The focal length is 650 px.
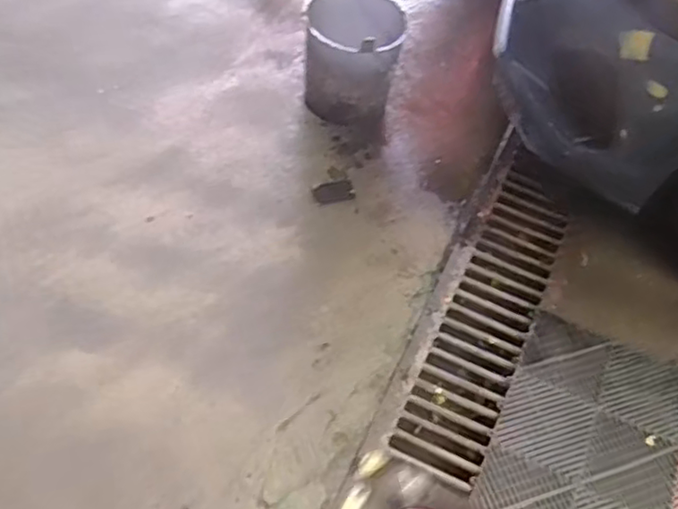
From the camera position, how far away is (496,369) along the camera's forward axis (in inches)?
63.15

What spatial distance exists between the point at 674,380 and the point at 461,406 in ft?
1.71

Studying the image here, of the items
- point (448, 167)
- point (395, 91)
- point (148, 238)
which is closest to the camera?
point (148, 238)

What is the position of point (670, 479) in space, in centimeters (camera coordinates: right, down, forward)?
(72.8, 49.5, 143.6)

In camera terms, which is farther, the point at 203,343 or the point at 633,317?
the point at 633,317

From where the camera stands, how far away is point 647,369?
1.60 meters

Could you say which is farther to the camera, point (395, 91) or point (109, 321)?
point (395, 91)

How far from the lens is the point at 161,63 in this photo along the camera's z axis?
2162 mm

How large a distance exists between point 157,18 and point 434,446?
5.732 feet

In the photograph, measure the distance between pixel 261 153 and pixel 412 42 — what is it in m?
0.89

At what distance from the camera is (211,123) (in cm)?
199.5

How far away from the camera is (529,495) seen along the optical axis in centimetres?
139.7

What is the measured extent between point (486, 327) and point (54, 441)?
103.4 centimetres

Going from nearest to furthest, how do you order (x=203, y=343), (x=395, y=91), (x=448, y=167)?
(x=203, y=343), (x=448, y=167), (x=395, y=91)

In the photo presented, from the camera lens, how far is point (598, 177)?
1727mm

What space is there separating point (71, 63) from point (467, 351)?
158.3cm

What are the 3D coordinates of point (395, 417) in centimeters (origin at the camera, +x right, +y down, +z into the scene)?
(12.9, 37.1, 149.1)

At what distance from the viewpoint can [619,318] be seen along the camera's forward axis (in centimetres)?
177.7

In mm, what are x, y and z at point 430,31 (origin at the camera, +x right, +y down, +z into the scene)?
(349, -848, 2487)

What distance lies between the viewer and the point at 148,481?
1.33m

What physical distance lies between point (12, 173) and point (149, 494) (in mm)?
1016

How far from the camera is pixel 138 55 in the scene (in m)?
2.19

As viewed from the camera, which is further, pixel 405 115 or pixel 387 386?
pixel 405 115
